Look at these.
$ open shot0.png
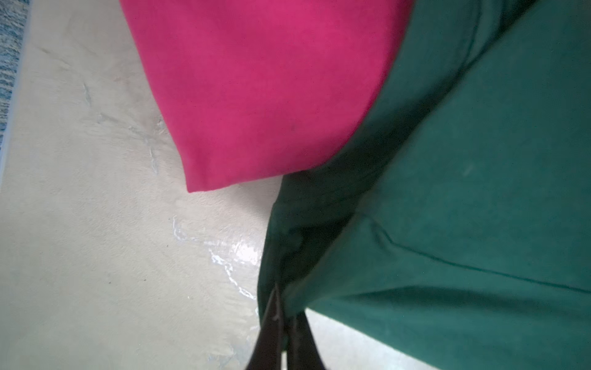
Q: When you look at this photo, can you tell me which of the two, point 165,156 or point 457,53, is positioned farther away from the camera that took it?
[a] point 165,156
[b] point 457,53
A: a
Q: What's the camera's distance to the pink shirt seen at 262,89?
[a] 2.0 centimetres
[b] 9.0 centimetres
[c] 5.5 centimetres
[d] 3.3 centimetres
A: b
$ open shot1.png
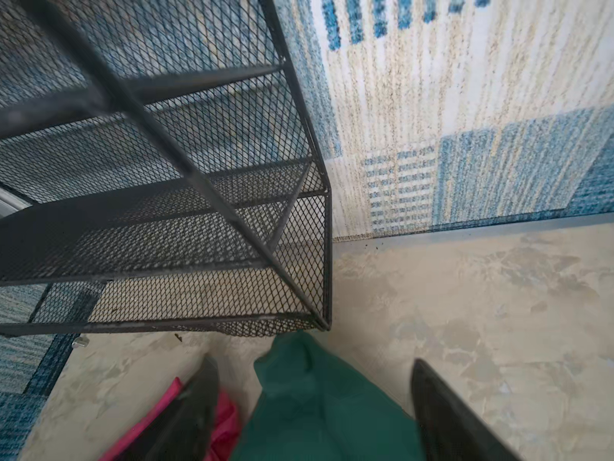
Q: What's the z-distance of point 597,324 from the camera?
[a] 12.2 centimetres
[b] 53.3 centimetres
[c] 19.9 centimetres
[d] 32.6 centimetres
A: c
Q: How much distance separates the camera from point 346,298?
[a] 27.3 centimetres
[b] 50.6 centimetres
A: a
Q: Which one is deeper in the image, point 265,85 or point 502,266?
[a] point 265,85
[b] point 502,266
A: b
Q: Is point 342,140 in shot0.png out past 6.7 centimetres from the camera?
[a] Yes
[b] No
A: a
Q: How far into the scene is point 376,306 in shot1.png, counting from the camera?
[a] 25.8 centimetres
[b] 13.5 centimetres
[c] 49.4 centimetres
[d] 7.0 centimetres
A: a
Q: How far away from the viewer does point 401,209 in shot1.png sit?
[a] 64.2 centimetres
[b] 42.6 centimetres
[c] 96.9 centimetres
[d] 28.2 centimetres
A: d
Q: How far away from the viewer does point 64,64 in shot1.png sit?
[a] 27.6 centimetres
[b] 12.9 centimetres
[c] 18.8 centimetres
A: c
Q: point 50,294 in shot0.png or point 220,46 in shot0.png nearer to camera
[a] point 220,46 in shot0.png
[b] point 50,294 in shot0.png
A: a
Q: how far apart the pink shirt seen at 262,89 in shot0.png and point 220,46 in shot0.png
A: 2.3 centimetres
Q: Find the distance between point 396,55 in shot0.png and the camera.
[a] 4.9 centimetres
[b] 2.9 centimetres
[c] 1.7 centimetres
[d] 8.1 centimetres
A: d
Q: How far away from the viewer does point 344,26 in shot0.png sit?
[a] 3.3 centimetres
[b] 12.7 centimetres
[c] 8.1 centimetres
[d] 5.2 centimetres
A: c
